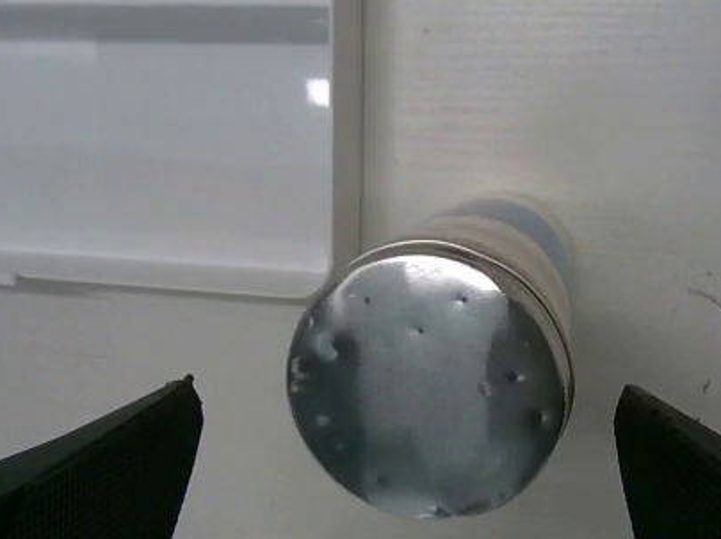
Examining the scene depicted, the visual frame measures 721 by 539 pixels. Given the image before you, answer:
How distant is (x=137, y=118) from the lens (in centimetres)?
30.6

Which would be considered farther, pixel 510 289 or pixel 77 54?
pixel 77 54

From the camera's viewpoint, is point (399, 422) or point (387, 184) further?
point (387, 184)

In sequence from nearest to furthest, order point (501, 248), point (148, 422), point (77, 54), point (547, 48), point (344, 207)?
point (148, 422)
point (501, 248)
point (547, 48)
point (344, 207)
point (77, 54)

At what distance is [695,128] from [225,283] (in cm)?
19.9

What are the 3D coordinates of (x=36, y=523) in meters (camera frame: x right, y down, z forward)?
(-0.042, 0.033, 0.092)

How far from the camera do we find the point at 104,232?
1.054 ft

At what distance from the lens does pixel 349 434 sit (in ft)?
0.463

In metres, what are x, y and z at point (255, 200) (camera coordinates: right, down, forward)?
(-0.043, -0.028, 0.298)

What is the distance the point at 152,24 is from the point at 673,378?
25.2 cm

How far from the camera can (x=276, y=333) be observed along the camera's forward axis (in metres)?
0.310

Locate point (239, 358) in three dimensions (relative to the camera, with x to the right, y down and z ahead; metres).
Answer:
(-0.054, 0.040, 0.318)

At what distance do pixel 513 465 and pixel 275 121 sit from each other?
0.195 meters

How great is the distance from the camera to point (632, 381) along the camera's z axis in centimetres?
26.9

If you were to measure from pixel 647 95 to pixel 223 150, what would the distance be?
168 millimetres

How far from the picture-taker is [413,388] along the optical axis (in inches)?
5.32

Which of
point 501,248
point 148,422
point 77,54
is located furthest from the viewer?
point 77,54

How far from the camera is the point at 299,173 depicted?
0.952 ft

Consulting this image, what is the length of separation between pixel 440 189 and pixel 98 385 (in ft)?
0.622

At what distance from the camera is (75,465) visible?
0.102 meters

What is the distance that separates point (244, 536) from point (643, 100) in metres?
0.264

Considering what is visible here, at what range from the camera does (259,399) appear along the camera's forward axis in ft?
1.047

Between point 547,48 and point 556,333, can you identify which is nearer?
point 556,333
